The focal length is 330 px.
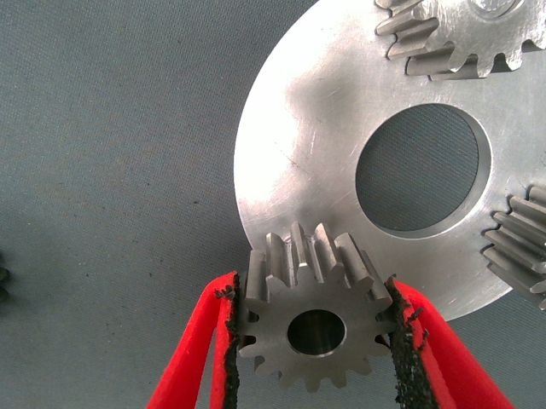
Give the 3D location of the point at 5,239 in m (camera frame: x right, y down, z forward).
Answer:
(-0.105, 0.012, 0.126)

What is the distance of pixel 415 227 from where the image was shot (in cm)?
13.5

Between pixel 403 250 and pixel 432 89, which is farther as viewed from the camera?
pixel 403 250

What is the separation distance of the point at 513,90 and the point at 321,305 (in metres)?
0.099

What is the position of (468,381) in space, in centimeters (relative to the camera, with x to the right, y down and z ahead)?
(3.6, 3.3, 6.2)

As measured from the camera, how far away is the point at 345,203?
0.123m

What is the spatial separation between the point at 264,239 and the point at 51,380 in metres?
0.120

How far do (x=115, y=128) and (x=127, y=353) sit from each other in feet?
0.323

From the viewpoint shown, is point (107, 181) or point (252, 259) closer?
point (252, 259)

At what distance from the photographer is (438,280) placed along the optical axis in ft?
0.450

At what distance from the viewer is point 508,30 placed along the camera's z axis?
8.1 cm

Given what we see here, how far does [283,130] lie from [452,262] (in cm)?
8.7

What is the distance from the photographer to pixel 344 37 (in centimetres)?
10.4

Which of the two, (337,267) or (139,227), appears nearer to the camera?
(337,267)

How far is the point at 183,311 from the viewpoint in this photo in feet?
0.465

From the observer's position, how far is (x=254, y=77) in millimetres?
113

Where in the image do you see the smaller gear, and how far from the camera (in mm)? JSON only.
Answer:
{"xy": [311, 319], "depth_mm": 92}

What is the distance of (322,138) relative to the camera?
114mm
